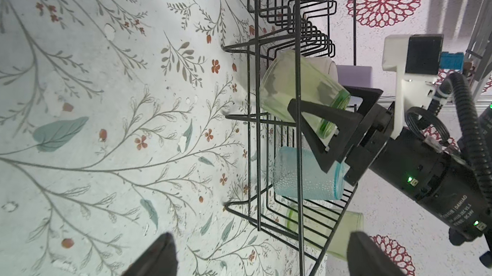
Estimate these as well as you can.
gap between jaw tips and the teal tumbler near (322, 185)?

I estimate 27.3 cm.

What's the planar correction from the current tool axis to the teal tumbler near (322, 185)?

The gripper should go 8.6 cm to the right and 16.2 cm down.

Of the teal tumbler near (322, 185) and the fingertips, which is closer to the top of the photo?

The teal tumbler near (322, 185) is nearer the top of the photo than the fingertips.

